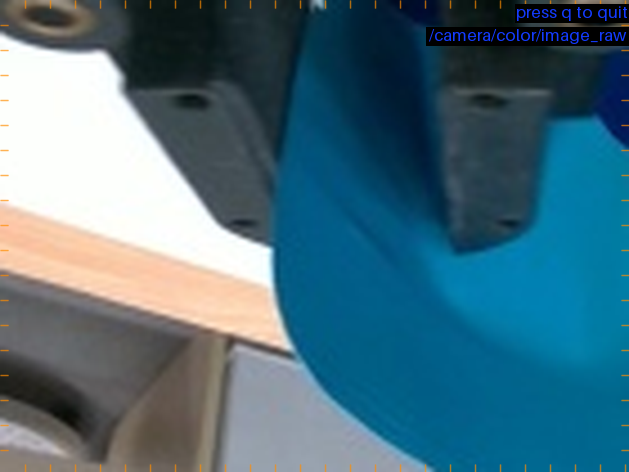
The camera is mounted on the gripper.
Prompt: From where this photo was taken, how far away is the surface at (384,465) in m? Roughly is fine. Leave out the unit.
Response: 1.7

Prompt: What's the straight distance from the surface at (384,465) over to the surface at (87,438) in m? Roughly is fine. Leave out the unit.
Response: 0.8

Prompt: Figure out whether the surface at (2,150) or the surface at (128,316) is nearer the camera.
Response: surface at (2,150)

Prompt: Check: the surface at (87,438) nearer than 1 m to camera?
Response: No

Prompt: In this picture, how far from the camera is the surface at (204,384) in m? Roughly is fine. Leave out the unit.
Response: 1.7

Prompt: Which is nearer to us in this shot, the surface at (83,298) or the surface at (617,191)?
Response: surface at (617,191)

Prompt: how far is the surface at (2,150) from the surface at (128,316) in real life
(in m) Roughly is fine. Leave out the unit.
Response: 1.4

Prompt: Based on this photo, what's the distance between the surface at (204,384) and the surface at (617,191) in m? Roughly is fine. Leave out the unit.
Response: 1.6

